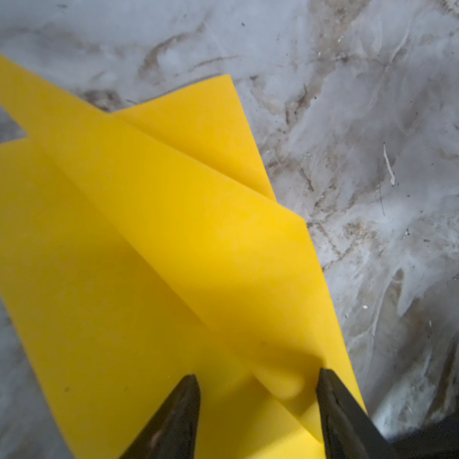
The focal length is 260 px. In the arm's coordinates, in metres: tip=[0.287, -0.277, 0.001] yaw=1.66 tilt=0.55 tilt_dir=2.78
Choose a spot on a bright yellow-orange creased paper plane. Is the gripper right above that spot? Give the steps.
Bright yellow-orange creased paper plane: pixel (150, 260)
Where the gripper would land: (249, 381)
Offset right in the image ≈ -0.035 m
Offset up in the image ≈ 0.044 m
Image right, in the arm's axes = (cos(yaw), sin(yaw)) = (cos(1.66), sin(1.66)) = (-0.089, 0.996)
Image up, in the arm's axes = (-sin(yaw), cos(yaw)) = (-0.996, -0.089)
Move = offset right × image right + offset up × image up = -0.035 × (-0.089, 0.996) + 0.044 × (-0.996, -0.089) = (-0.041, -0.039) m
Target = tip + move = (0.287, -0.277) + (-0.041, -0.039) = (0.246, -0.316) m
Length of the move = √((-0.041)² + (-0.039)²) = 0.057 m
Lined up (within 0.02 m)? 0.057 ≥ 0.02, so no
